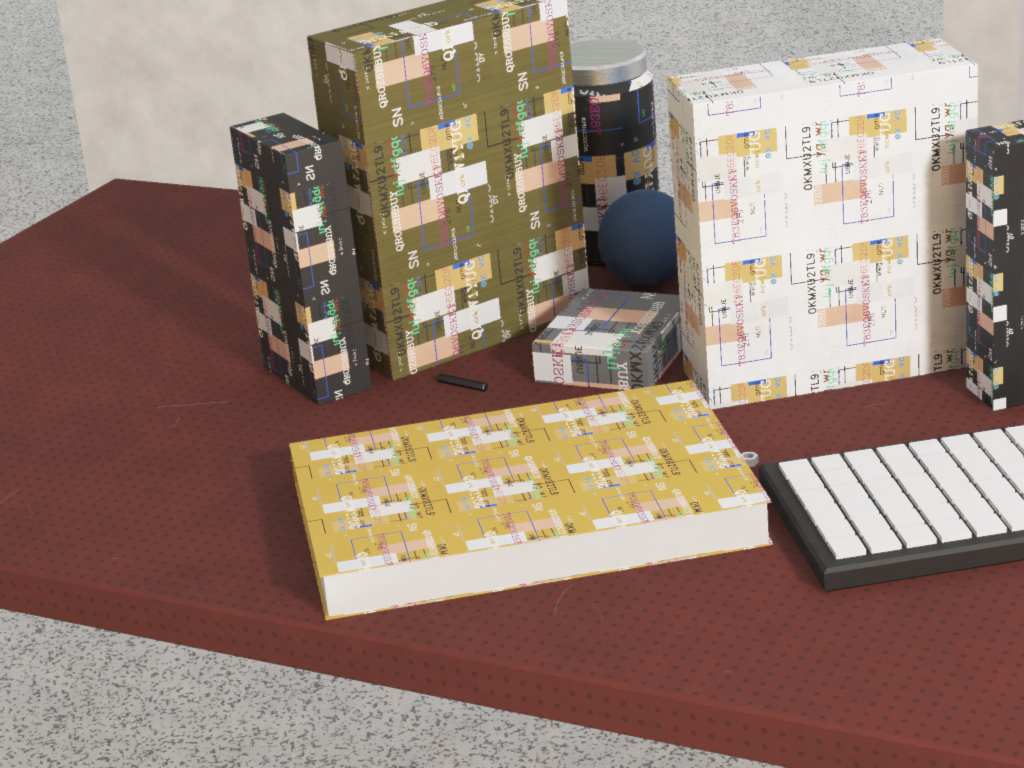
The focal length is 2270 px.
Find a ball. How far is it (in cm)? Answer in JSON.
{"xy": [640, 237], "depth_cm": 153.6}
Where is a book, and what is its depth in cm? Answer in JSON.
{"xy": [523, 498], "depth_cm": 124.3}
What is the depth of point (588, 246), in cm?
160.8
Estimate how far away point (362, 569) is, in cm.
118.6
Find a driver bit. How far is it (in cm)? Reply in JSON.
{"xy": [462, 382], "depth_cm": 144.6}
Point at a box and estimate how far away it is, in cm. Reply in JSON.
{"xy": [610, 340], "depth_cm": 142.6}
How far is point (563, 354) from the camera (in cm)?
142.8
